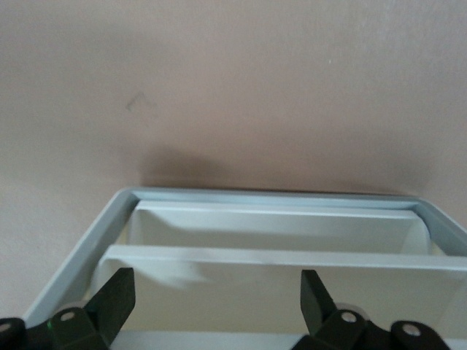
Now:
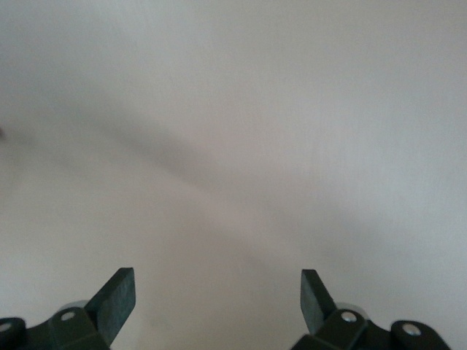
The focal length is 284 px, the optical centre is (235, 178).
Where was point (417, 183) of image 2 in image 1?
out of view
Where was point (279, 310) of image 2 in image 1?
[313, 40]
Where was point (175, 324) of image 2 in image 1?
[161, 101]
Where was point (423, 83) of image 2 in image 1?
out of view
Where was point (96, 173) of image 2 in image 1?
out of view
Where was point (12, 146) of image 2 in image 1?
out of view
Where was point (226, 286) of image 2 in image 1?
[218, 10]
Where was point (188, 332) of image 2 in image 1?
[184, 112]
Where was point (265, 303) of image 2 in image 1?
[287, 31]
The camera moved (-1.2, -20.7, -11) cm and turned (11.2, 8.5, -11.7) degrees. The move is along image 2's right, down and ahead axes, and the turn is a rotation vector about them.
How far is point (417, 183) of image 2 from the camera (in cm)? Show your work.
Match in image 1: out of view, so can't triangulate
Estimated depth ~ 30.1 cm
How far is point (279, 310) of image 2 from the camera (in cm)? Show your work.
Match in image 1: (313, 40)
Lens distortion: small
Without the rotation = (313, 40) rotated by (-11.2, -8.5, 11.7) degrees = (284, 119)
Disparity in y = 119 - 310 = -191 px
Pixels from centre = 119 - 178 = -59 px
Depth = (focal length * move down - pixels from centre * move ahead) / disparity = (284 * (-20.7) - (-59) * (-11)) / (-191) = (-5878.8 - 649) / (-191) = -6527.8 / (-191) = 34.2 cm
